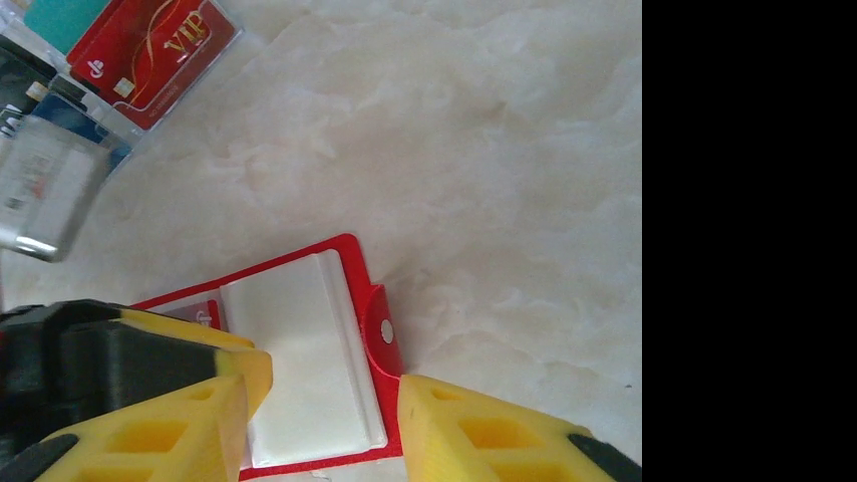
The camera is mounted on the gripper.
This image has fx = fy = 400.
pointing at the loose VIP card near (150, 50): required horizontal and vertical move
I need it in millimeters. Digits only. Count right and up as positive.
(-104, 75)
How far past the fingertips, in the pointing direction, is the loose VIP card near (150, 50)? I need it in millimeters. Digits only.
199
